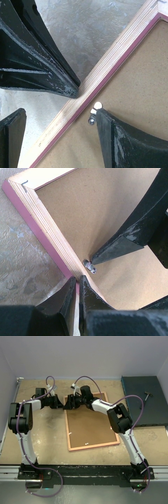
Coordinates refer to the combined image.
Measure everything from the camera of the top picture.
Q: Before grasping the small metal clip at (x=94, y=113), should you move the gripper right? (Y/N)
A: Y
